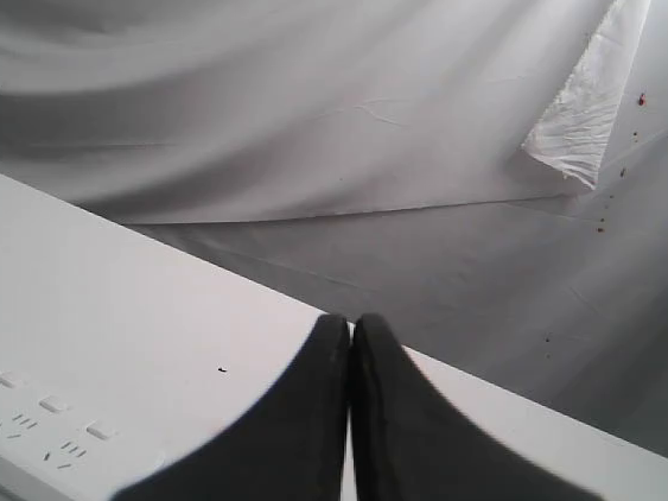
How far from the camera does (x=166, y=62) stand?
1.208 m

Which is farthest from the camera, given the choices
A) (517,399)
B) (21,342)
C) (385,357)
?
(517,399)

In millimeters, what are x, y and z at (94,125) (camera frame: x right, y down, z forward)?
(-536, -281, 1315)

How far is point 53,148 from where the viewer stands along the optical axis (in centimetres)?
138.1

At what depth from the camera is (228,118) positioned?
3.920 feet

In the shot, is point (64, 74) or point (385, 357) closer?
point (385, 357)

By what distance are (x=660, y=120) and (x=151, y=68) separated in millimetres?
968

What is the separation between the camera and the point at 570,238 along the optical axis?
1.029 m

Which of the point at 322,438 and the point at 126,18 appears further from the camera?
the point at 126,18

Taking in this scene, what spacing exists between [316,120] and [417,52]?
23.3 centimetres

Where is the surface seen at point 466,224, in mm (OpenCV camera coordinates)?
(249, -48, 1091)

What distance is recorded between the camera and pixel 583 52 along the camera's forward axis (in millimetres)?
942

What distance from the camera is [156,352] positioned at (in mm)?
566

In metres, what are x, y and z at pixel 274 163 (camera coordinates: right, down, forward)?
(-0.122, -0.179, 1.195)

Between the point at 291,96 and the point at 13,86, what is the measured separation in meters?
0.701

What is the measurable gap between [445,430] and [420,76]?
103.5 cm

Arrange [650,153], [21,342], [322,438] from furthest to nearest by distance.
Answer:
[650,153] → [21,342] → [322,438]

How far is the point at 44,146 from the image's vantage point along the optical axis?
1387mm

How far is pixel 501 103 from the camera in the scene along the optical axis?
1009 mm

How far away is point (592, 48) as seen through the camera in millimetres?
933

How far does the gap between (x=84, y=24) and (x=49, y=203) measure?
61.2 centimetres

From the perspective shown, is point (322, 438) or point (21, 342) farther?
point (21, 342)

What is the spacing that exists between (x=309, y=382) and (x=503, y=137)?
1006 millimetres
